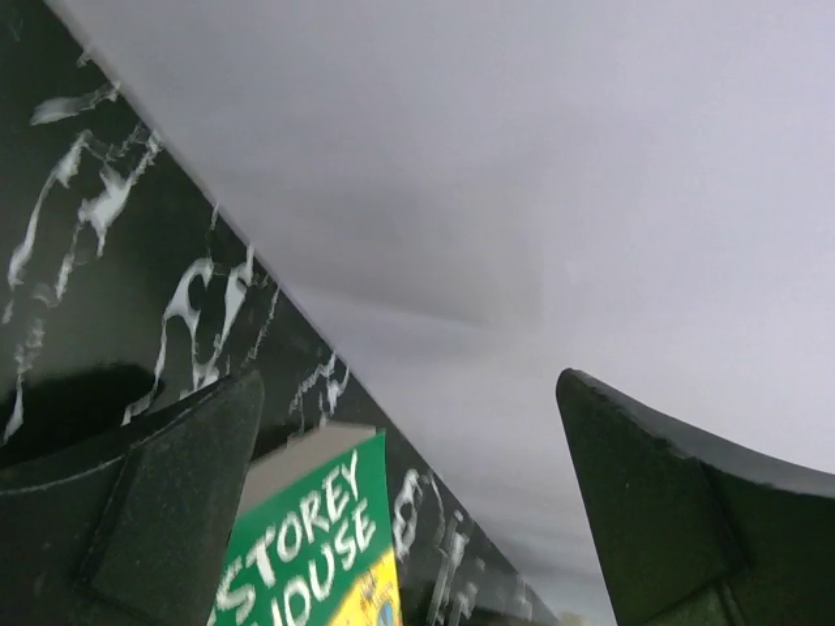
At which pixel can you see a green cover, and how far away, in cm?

x=313, y=548, 16.6 centimetres

